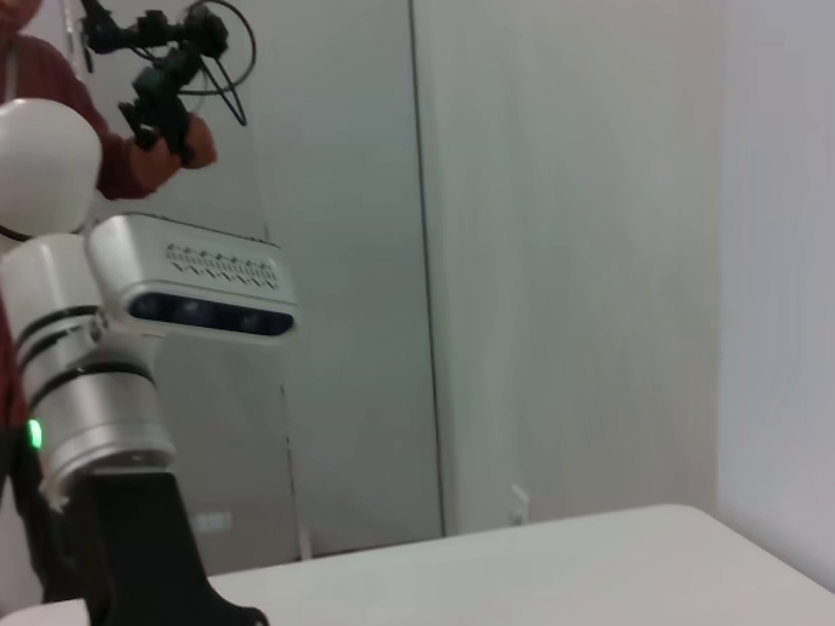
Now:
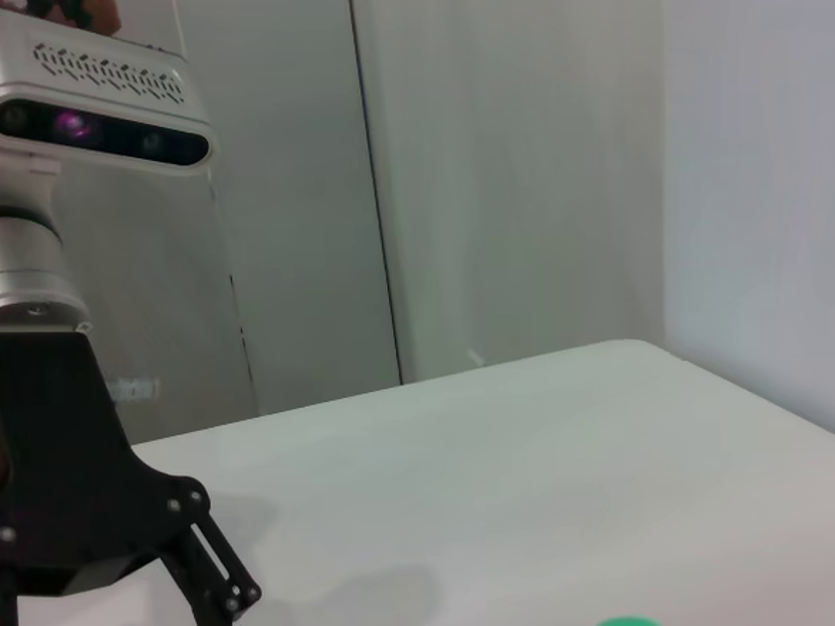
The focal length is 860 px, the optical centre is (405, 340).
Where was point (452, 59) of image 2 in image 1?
[515, 206]
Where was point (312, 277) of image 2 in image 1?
[363, 396]
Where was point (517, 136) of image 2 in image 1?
[575, 284]
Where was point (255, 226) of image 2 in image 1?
[313, 343]
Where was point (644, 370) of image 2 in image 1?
[694, 537]
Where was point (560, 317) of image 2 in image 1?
[608, 463]
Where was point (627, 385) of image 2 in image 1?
[676, 552]
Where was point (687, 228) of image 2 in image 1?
[740, 402]
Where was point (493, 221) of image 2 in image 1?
[546, 361]
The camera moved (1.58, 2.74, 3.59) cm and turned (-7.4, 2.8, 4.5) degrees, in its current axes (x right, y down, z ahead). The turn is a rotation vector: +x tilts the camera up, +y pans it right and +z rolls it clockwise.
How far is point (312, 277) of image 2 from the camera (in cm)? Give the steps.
In image 1: (363, 396)
Lens distortion: small
Without the rotation = (363, 396) rotated by (7.4, -2.8, -4.5) degrees = (321, 290)
Shift in y = 290 - 277 = 13 px
Pixels from centre = 290 - 340 = -50 px
Depth = (focal length * move down - pixels from centre * move ahead) / shift = (860 * 2.74 - (-50) * 3.59) / 13 = (2356.4 - (-179.5)) / 13 = 2535.9 / 13 = 195.1 cm
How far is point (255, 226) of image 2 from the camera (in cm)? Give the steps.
In image 1: (313, 343)
Lens distortion: small
Without the rotation = (313, 343) rotated by (7.4, -2.8, -4.5) degrees = (265, 240)
Shift in y = 240 - 226 = 14 px
Pixels from centre = 240 - 340 = -100 px
Depth = (focal length * move down - pixels from centre * move ahead) / shift = (860 * 2.74 - (-100) * 3.59) / 14 = (2356.4 - (-359)) / 14 = 2715.4 / 14 = 194.0 cm
